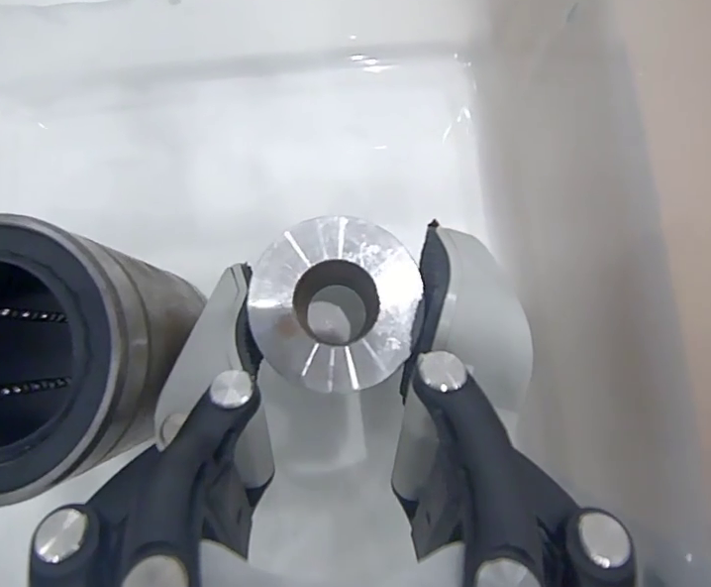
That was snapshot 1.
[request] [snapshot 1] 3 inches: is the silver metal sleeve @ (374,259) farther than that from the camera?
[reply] Yes
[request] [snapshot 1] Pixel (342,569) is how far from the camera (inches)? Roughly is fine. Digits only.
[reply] 6
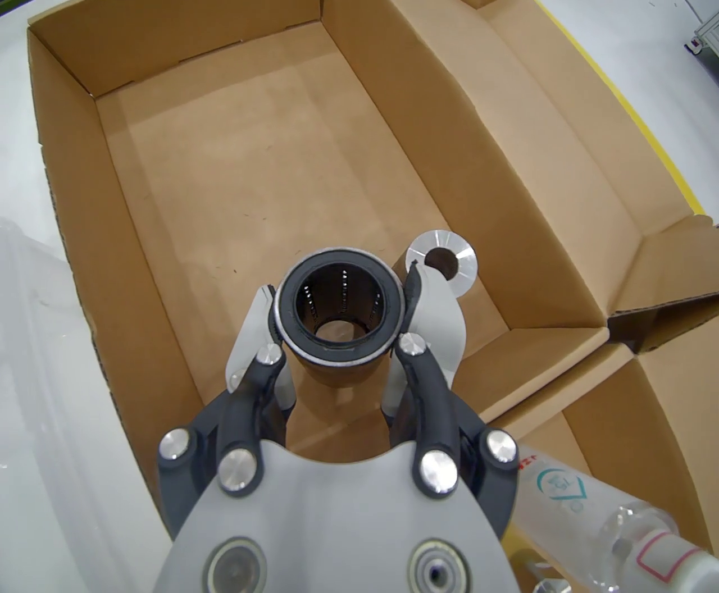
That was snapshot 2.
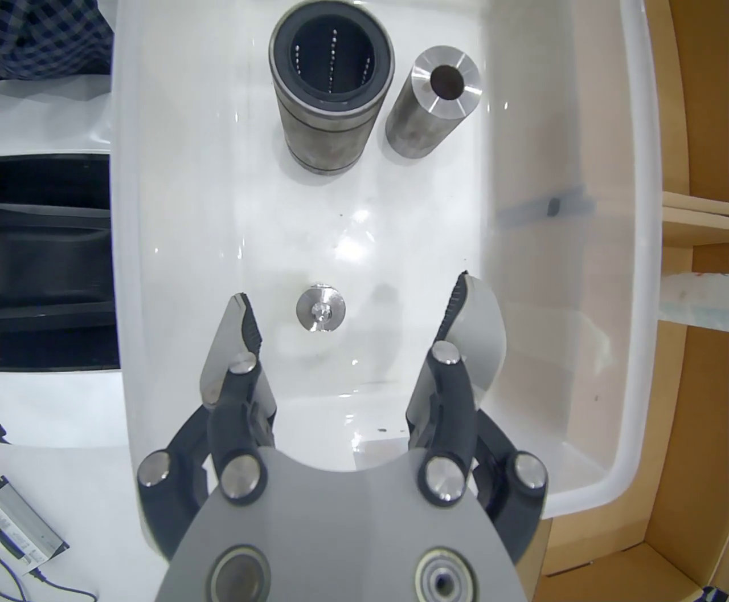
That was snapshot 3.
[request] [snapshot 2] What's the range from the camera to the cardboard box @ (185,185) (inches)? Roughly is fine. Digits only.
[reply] 8
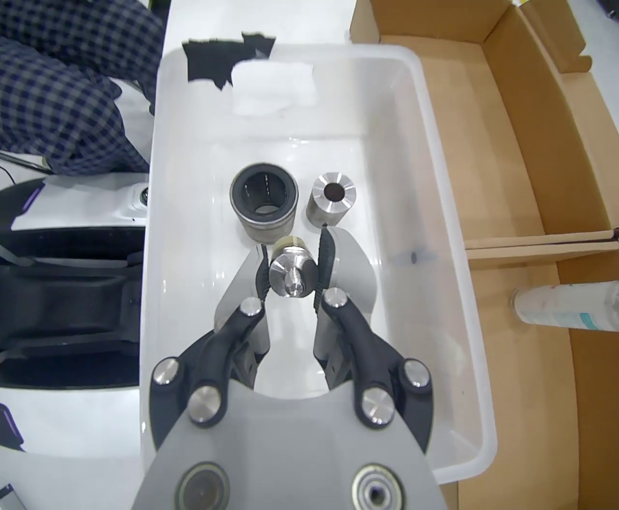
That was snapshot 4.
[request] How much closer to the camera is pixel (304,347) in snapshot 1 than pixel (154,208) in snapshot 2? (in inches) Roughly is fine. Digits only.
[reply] 3
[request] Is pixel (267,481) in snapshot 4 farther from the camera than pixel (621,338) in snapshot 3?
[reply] No
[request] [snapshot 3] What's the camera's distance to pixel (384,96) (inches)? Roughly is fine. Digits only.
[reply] 4
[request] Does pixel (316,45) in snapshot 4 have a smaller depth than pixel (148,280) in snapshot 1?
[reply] No
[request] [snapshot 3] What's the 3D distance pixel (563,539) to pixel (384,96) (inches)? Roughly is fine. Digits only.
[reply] 15
